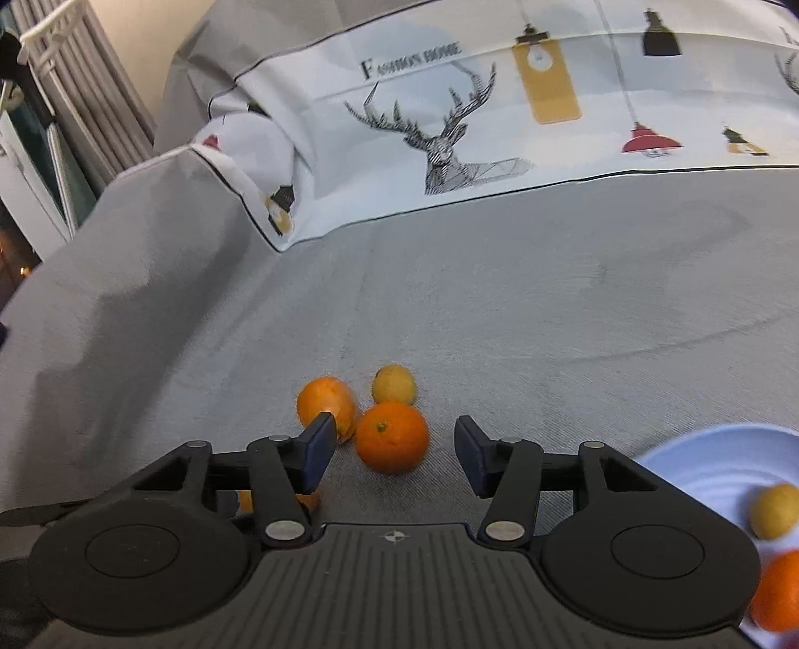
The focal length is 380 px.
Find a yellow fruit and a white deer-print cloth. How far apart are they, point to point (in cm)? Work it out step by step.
Yellow fruit: at (393, 385), depth ≈ 20.5 cm
White deer-print cloth: at (450, 125), depth ≈ 41.0 cm
Offset across the image ≈ 29.5 cm
Depth offset = 41.0 - 20.5 = 20.5 cm
Straight-line distance = √(offset across the image² + depth offset²) = √(29.5² + 20.5²) = 35.9 cm
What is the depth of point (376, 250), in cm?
34.4
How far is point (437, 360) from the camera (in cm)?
23.4
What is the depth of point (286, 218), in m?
0.45
